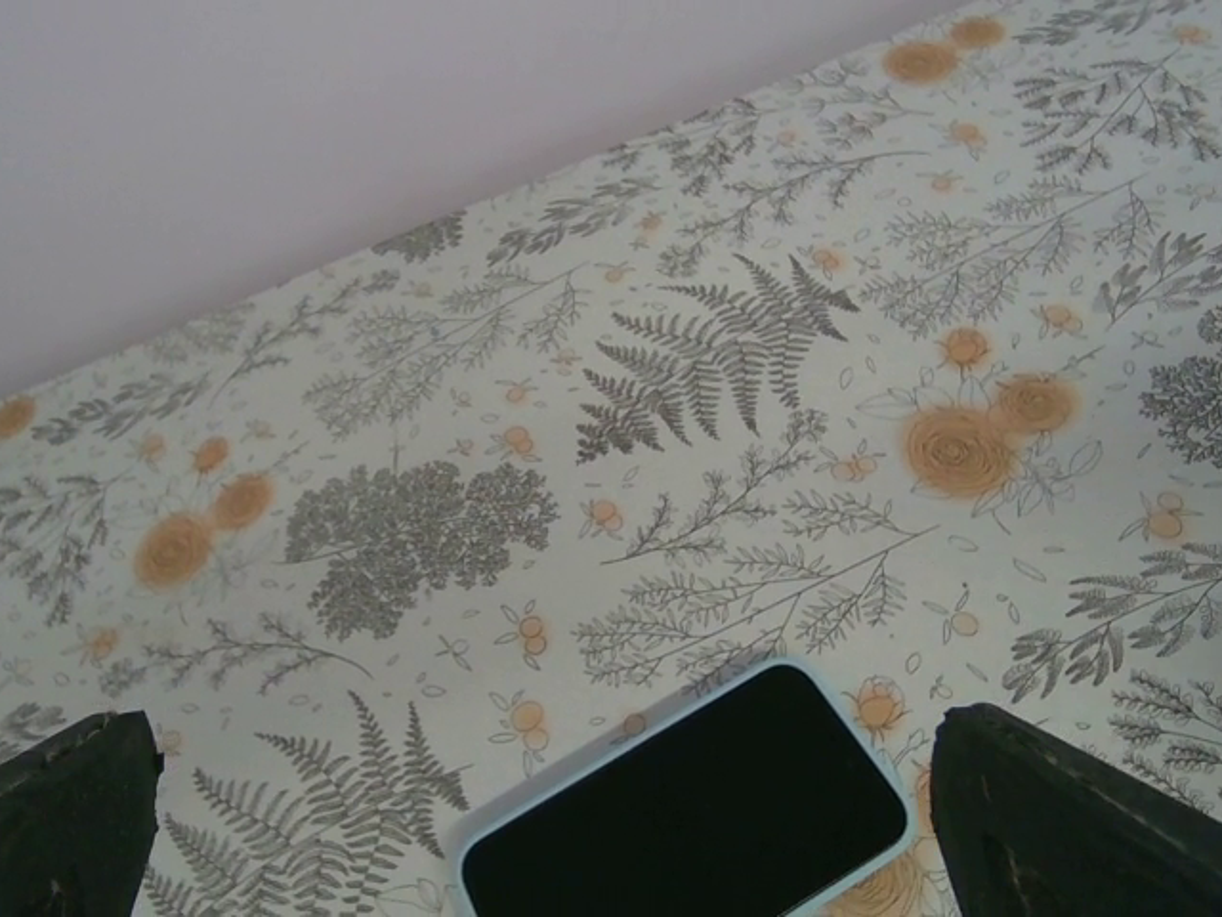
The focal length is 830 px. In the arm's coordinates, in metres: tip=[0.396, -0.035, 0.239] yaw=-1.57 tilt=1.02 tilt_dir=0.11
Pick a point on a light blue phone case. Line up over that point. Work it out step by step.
Light blue phone case: at (686, 707)
Going straight down, the gripper lands at: (666, 913)
Error right in the picture ≈ 0.014 m
Error up in the picture ≈ 0.070 m
Picture right, in the arm's axes = (cos(yaw), sin(yaw)) = (cos(-1.57), sin(-1.57)) = (0.001, -1.000)
Picture up, in the arm's axes = (-sin(yaw), cos(yaw)) = (1.000, 0.001)
Move = error right * picture right + error up * picture up = 0.014 * (0.001, -1.000) + 0.070 * (1.000, 0.001) = (0.070, -0.014) m
New position = tip + move = (0.396, -0.035) + (0.070, -0.014) = (0.466, -0.049) m
Length of the move = sqrt(0.070^2 + (-0.014)^2) = 0.071 m
Lined up already (within 0.02 m)? 0.071 >= 0.02, so no
